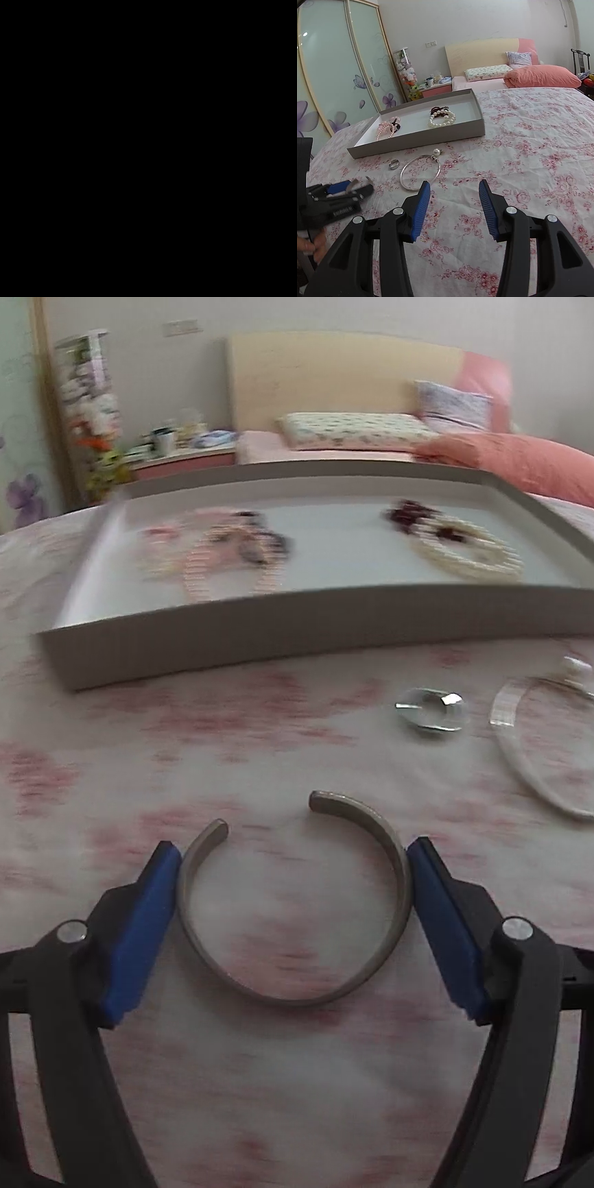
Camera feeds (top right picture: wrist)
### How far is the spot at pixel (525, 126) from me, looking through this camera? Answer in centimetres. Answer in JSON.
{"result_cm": 24.5}

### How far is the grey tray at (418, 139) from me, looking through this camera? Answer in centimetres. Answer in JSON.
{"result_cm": 26.1}

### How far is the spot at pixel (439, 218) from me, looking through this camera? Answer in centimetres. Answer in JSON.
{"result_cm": 15.2}

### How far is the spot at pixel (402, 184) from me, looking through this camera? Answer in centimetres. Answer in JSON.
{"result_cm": 20.6}

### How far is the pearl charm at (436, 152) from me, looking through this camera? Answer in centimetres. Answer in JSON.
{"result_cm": 24.1}

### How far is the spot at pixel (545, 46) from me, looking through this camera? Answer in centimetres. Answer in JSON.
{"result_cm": 148.8}

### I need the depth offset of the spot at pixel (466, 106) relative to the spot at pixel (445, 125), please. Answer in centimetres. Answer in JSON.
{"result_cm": 6.7}

